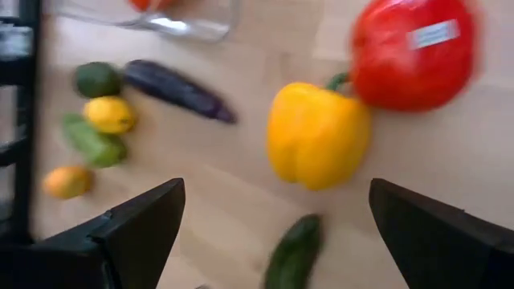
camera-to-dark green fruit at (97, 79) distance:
35.4 centimeters
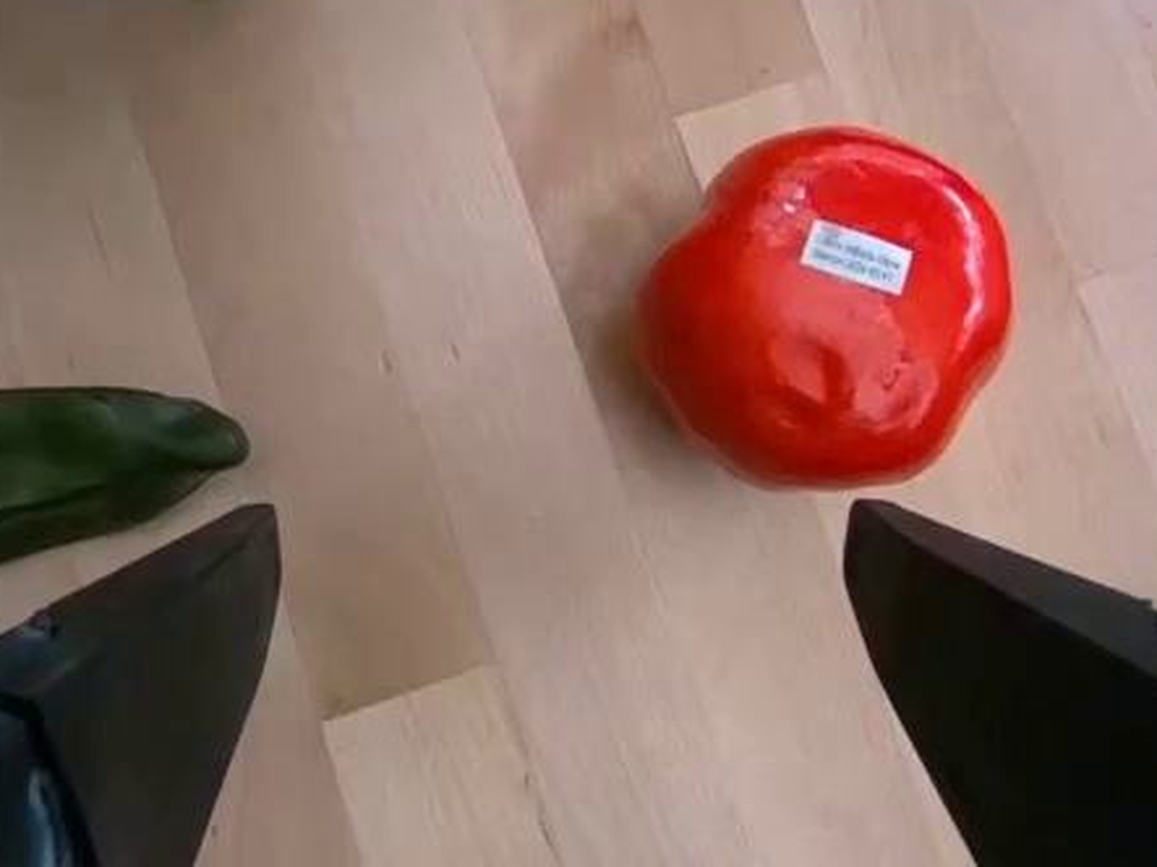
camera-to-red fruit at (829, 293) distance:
16.8 centimeters
